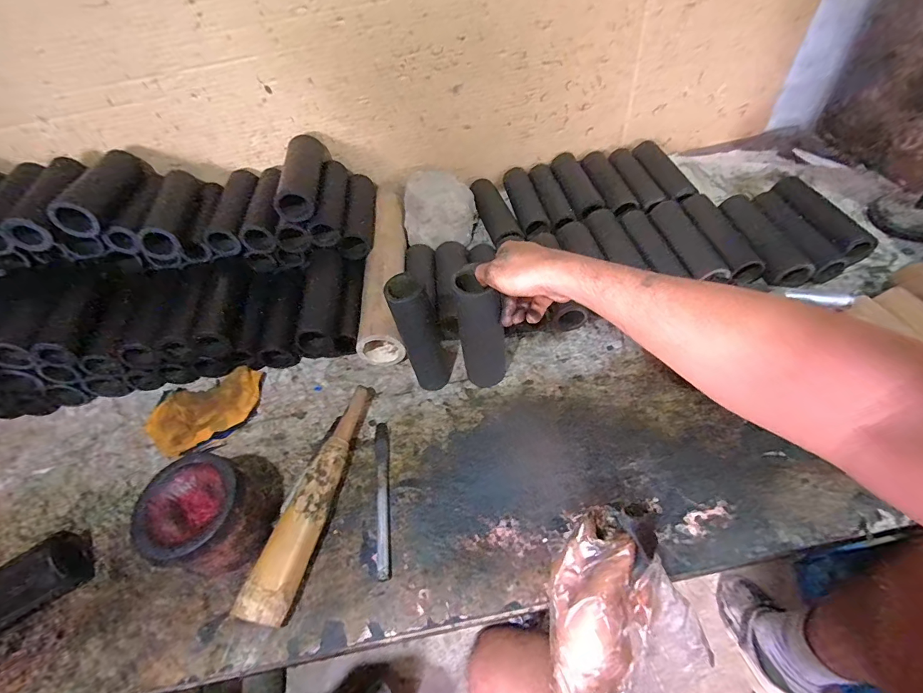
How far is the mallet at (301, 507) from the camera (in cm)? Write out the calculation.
Opposite edges: (371, 389), (254, 624)
Physical size parallel to the image plane ≈ 31.3 cm
Size in pixels = √((371 − 254)² + (624 − 389)²) = 263 px
Focal length ≈ 420 px
Depth = focal length × physical size ÷ size in pixels = 420 × 31.3 ÷ 263 = 50.0 cm
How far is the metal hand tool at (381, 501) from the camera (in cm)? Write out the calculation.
Opposite edges: (381, 422), (384, 581)
Physical size parallel to the image plane ≈ 18.9 cm
Size in pixels = √((384 − 381)² + (581 − 422)²) = 159 px
Depth = focal length × physical size ÷ size in pixels = 420 × 18.9 ÷ 159 = 49.9 cm
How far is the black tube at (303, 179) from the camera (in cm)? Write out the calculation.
Opposite edges: (314, 136), (288, 222)
Physical size parallel to the image plane ≈ 14.9 cm
Size in pixels = √((314 − 288)² + (222 − 136)²) = 90 px
Depth = focal length × physical size ÷ size in pixels = 420 × 14.9 ÷ 90 = 69.5 cm
